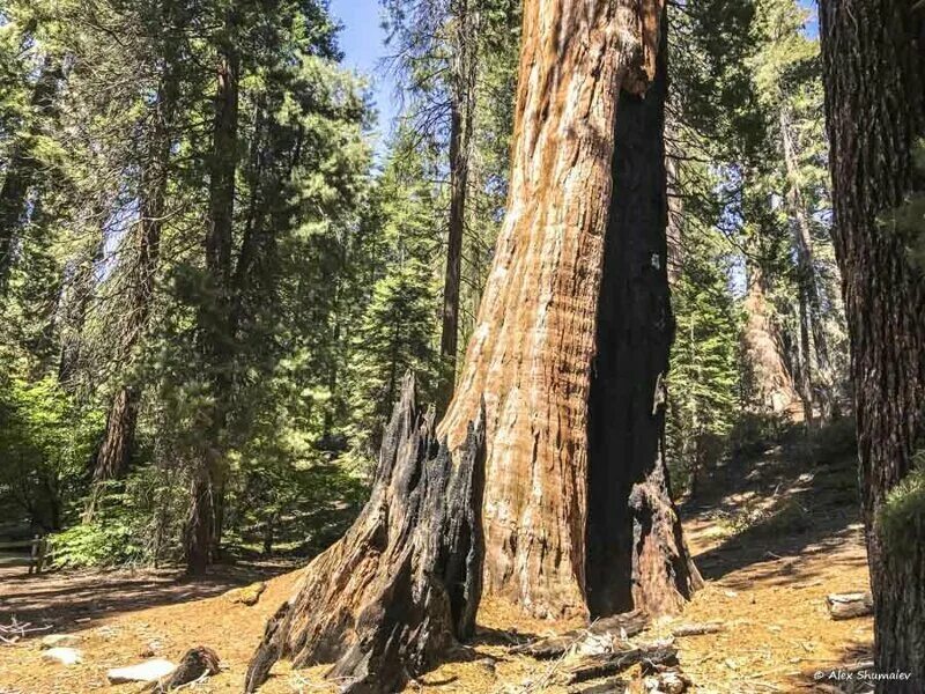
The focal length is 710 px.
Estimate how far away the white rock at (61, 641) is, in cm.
569.1
